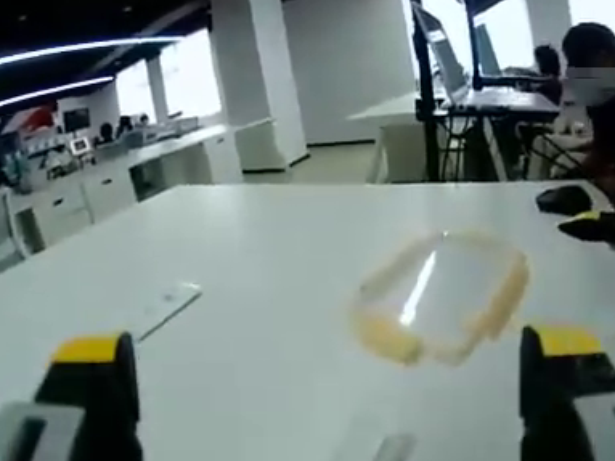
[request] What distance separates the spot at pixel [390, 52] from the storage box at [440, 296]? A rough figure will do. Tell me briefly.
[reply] Roughly 4.8m in a straight line.
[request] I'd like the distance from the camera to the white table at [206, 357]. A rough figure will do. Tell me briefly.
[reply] Around 0.3m.
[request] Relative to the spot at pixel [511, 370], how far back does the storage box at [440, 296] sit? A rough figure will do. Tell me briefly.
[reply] About 0.1m.
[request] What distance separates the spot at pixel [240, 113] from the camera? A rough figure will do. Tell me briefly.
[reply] It's 4.4m away.
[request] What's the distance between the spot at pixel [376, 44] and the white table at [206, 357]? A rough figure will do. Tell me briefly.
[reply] I get 5.0m.
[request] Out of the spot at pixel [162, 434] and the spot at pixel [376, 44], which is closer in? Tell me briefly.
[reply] The closer one is the spot at pixel [162, 434].
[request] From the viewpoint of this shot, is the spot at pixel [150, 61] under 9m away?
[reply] yes
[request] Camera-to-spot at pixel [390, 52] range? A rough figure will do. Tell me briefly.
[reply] The depth is 4.3m.
